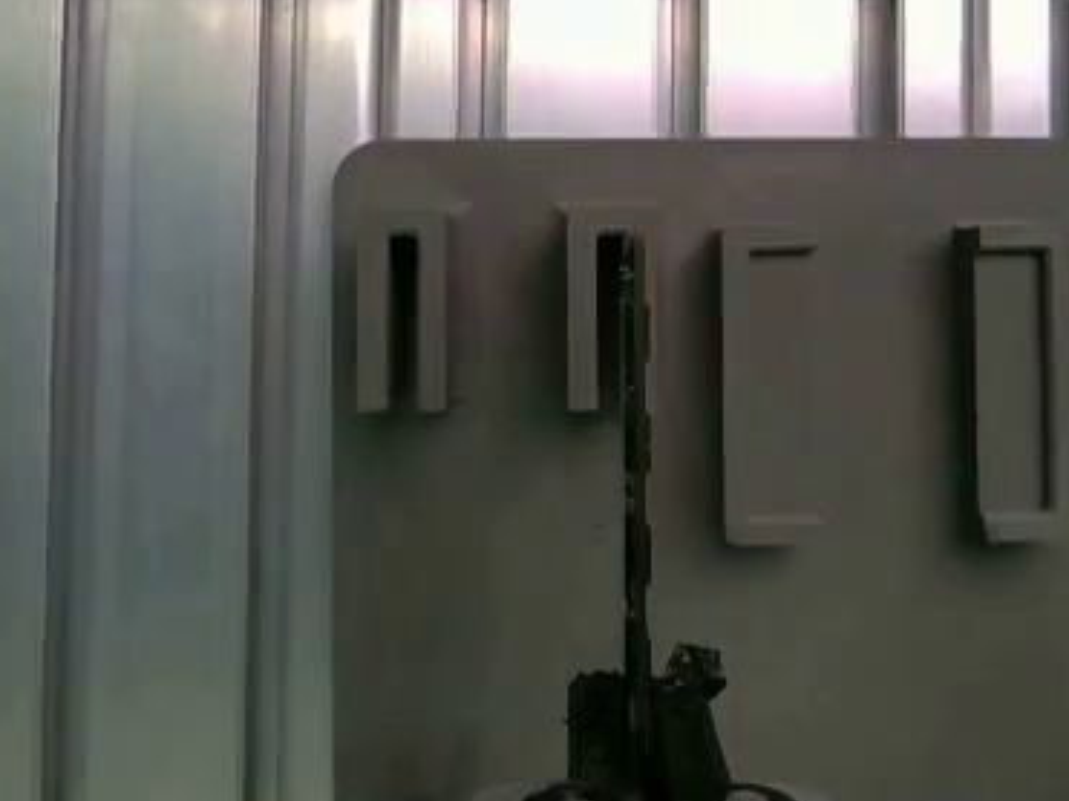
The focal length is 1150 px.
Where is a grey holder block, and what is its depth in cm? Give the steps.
Pixel: (1015, 312)
Endpoints: (1012, 225), (1021, 539)
Size in pixels = √((1021 - 1012)² + (539 - 225)²) = 314 px
True size ≈ 5.7 cm
Distance = focal length × true size / size in pixels = 1150 × 5.7 / 314 = 20.9 cm
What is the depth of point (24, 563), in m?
0.220
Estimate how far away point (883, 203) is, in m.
0.219
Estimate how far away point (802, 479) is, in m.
0.208
